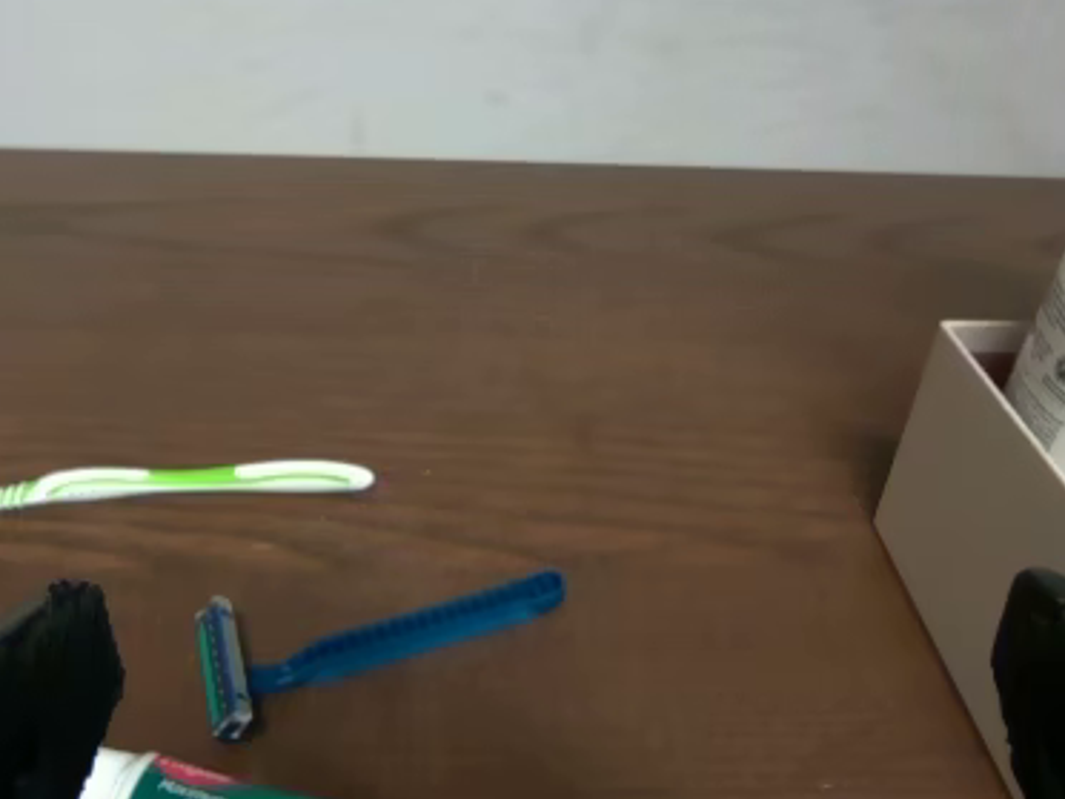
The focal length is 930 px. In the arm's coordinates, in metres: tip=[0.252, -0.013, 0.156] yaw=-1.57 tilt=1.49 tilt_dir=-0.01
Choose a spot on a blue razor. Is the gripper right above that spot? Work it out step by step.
Blue razor: at (365, 648)
Spot straight below the gripper: below the image
Gap right in the image: about -0.039 m
Gap up in the image: about 0.128 m
Image right, in the arm's axes = (cos(yaw), sin(yaw)) = (cos(-1.57), sin(-1.57)) = (0.001, -1.000)
Image up, in the arm's axes = (-sin(yaw), cos(yaw)) = (1.000, 0.001)
Move = gap right * image right + gap up * image up = -0.039 * (0.001, -1.000) + 0.128 * (1.000, 0.001) = (0.128, 0.039) m
New position = tip + move = (0.252, -0.013) + (0.128, 0.039) = (0.380, 0.026) m
Distance to move = sqrt(0.128^2 + 0.039^2) = 0.134 m
Lined up (within 0.02 m)? 0.134 >= 0.02, so no
